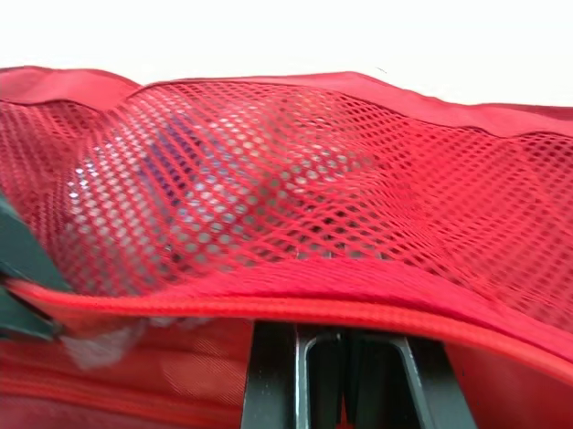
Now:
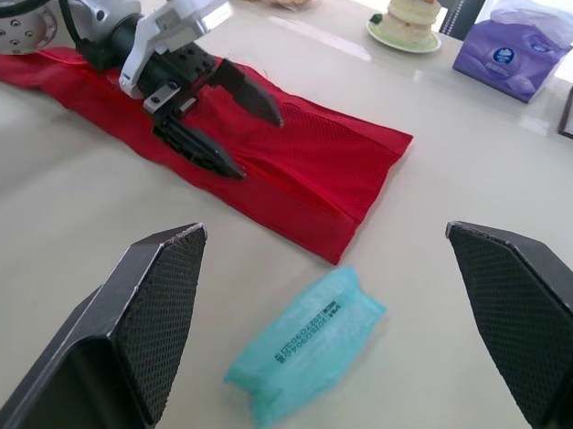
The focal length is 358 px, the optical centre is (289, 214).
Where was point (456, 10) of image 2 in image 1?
out of view
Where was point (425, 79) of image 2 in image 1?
out of view
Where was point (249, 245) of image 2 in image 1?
out of view
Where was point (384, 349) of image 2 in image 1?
out of view
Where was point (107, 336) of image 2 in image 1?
on the gripper
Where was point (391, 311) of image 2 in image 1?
out of view
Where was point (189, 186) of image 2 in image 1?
out of view
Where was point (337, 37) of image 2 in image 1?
out of view
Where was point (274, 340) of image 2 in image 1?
out of view
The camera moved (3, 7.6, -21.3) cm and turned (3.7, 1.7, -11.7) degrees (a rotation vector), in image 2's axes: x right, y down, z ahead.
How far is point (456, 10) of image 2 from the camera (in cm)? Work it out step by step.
Match in image 1: out of view, so can't triangulate
Depth by eye: about 71.1 cm
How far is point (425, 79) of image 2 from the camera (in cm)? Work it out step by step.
Match in image 1: out of view, so can't triangulate
Depth by eye: about 48.4 cm
